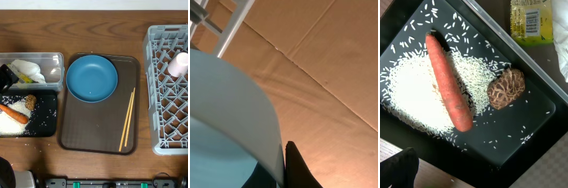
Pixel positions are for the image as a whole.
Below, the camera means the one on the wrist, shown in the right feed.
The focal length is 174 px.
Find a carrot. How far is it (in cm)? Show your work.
Pixel: (448, 83)
Edges: (425, 35), (467, 130)
Apparent size = sqrt((467 - 425)^2 + (130 - 35)^2) = 104 px
Actual size ≈ 13.4 cm
Depth = focal length * actual size / apparent size = 174 * 13.4 / 104 = 22.4 cm
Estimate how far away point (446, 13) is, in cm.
21.5
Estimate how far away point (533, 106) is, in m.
0.281
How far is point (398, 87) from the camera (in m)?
0.235
